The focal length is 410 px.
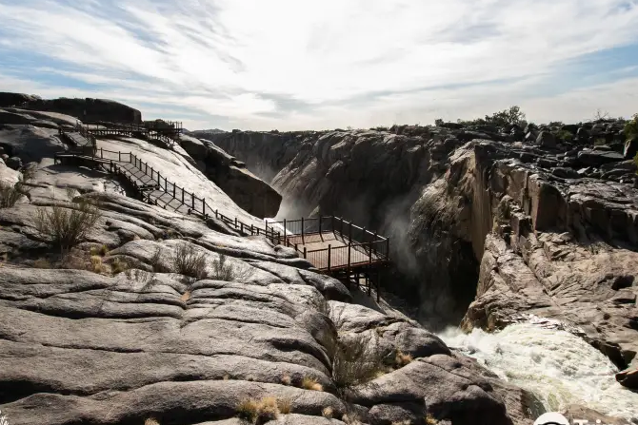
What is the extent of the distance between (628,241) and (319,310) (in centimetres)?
1479

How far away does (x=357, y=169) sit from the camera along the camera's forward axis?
49.9m

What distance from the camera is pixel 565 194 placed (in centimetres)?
1939

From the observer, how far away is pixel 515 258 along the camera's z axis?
21.3 metres

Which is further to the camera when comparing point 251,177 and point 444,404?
point 251,177

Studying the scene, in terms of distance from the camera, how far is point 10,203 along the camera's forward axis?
9.60 meters

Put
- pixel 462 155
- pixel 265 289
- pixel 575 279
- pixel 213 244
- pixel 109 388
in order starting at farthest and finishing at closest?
pixel 462 155, pixel 575 279, pixel 213 244, pixel 265 289, pixel 109 388

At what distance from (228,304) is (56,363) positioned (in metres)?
2.83

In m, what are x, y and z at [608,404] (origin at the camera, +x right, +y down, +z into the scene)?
(7.35, 4.87, 10.83)

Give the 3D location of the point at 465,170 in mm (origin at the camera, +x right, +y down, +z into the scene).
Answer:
(11339, -3297, 31918)

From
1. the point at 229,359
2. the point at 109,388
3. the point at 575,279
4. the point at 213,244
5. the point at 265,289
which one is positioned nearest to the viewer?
the point at 109,388

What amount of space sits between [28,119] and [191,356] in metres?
27.0

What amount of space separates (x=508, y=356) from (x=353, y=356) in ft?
30.5

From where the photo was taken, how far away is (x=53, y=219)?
8197mm

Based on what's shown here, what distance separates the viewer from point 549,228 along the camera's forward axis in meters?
19.9

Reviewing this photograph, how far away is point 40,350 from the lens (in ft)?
16.2

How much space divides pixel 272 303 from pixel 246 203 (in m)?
27.2

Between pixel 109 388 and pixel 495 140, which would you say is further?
pixel 495 140

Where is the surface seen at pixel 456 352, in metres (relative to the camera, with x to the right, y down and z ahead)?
(3.76, 3.81, 11.56)

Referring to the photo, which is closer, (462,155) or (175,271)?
(175,271)

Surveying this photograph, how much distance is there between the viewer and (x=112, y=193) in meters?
14.4

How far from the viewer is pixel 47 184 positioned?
1395 cm

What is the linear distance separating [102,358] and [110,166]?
18672 millimetres
